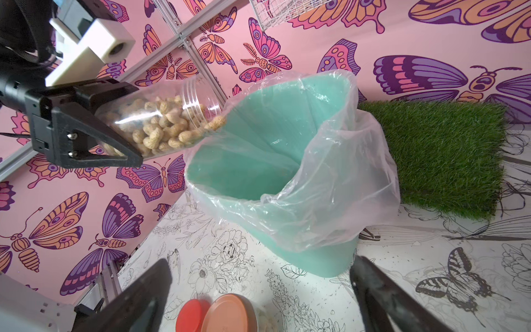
Prompt: Which side of the jar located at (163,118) would you tap to send it toward the middle of the picture, right or left?
Response: Left.

Prompt: To keep clear of the red lid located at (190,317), which way should the gripper head, right or left, from the camera's view?
Response: Right.

Prompt: Which statement about distance from the camera is true: the jar is nearer or the red lid is nearer?
Response: The jar is nearer.

Prompt: In a 1x2 grid whose cells are indexed by increasing x, which cell contains the jar, column 0 or column 1?
Response: Column 0.

